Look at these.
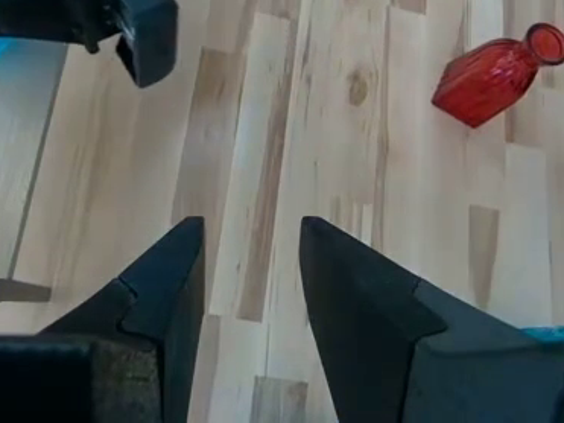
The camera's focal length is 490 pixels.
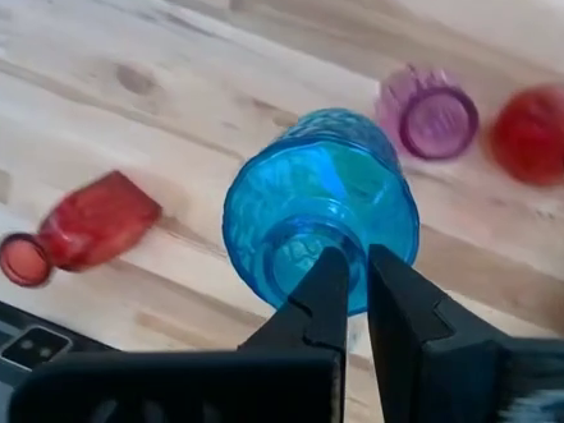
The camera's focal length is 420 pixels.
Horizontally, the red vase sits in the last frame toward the left.
